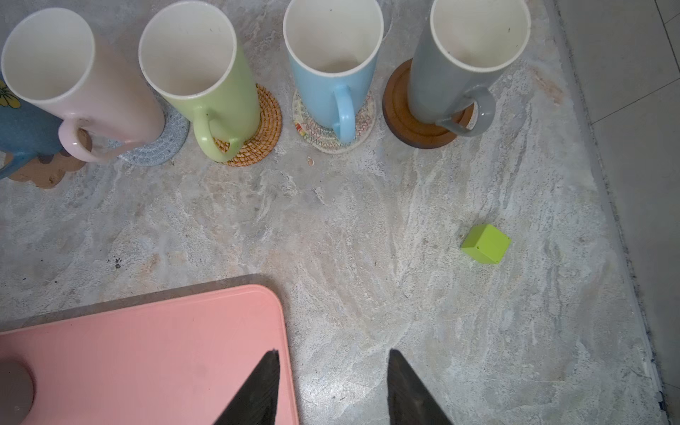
Estimate how much forward motion is left before the fingertips come level with the grey cup at (459,73). Reply in plain English.
That'd be 165 mm.
Find the depth of the small green cube at (485,244). Reply in plain English.
Around 255 mm.
Give the two-axis move, ignoring depth, that centers the gripper on the grey cup at (459,73). Reply in plain English.
About 105 mm to the right and 104 mm up.
is the small green cube at (485,244) on the gripper's right side
Answer yes or no.
Yes.
